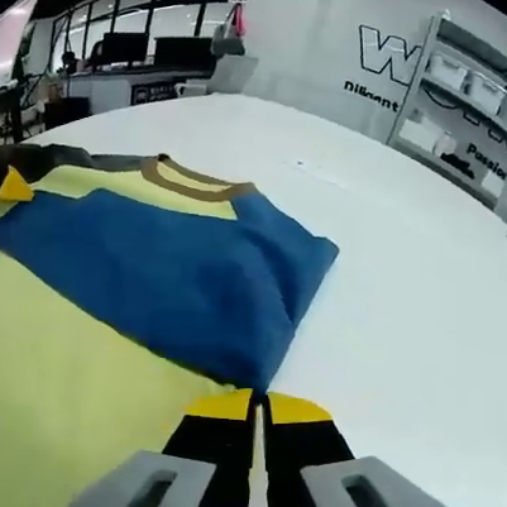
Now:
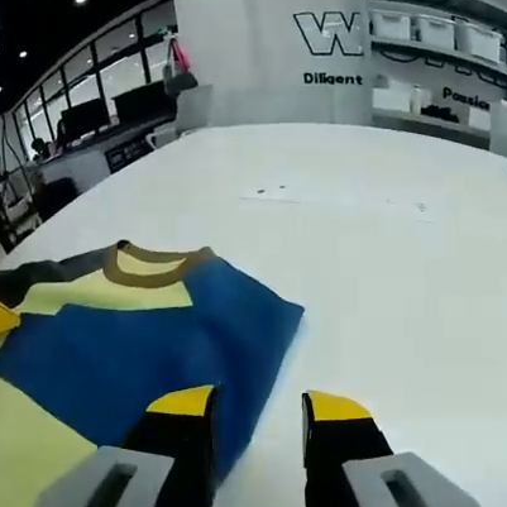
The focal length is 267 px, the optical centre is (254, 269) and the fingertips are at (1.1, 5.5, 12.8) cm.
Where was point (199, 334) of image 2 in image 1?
[243, 243]
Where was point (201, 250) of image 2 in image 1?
[246, 184]
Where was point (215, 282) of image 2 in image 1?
[261, 211]
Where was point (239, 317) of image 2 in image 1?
[285, 237]
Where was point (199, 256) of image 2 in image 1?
[243, 187]
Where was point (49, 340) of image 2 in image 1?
[65, 220]
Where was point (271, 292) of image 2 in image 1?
[310, 233]
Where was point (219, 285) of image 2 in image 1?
[264, 214]
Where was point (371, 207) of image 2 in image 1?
[390, 210]
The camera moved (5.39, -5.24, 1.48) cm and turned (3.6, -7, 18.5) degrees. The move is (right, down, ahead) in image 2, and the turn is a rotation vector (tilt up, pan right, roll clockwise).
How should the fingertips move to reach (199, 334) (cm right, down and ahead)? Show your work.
In image 1: (243, 243)
Lens distortion: small
With the camera's turn undone = (243, 243) rotated by (-3.6, 7, -18.5) degrees = (270, 259)
Disparity in y = 259 − 334 = -75 px
Pixels from centre = 259 − 269 = -10 px
Depth = (focal length × move down − pixels from centre × move ahead) ÷ disparity = (267 × (-5.24) − (-10) × 1.48) ÷ (-75) = (-1399.08 − (-14.8)) ÷ (-75) = -1384.28 ÷ (-75) = 18.5 cm
Right of the camera = (x − centre x) × depth ÷ focal length = (199 − 254) × 18.5 ÷ 267 = -3.8 cm
Down from the camera = (y − centre y) × depth ÷ focal length = (334 − 269) × 18.5 ÷ 267 = 4.5 cm
Offset = (right, down, depth) − fingertips = (-3.8, 4.5, 18.5) − (1.1, 5.5, 12.8) = (-4.9, -1.0, 5.7) cm
Would closing now pinch that exact spot? no
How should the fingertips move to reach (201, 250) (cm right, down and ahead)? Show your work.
In image 1: (246, 184)
Lens distortion: small
With the camera's turn undone = (246, 184) rotated by (-3.6, 7, -18.5) degrees = (255, 204)
Disparity in x = 255 − 201 = 54 px
Pixels from centre = 255 − 254 = 1 px
Depth = (focal length × move right − pixels from centre × move ahead) ÷ disparity = (267 × 5.39 − 1 × 1.48) ÷ 54 = (1439.13 − 1.48) ÷ 54 = 1437.65 ÷ 54 = 26.6 cm
Right of the camera = (x − centre x) × depth ÷ focal length = (201 − 254) × 26.6 ÷ 267 = -5.3 cm
Down from the camera = (y − centre y) × depth ÷ focal length = (250 − 269) × 26.6 ÷ 267 = -1.9 cm
Offset = (right, down, depth) − fingertips = (-5.3, -1.9, 26.6) − (1.1, 5.5, 12.8) = (-6.4, -7.4, 13.8) cm
Would closing now pinch that exact spot? no
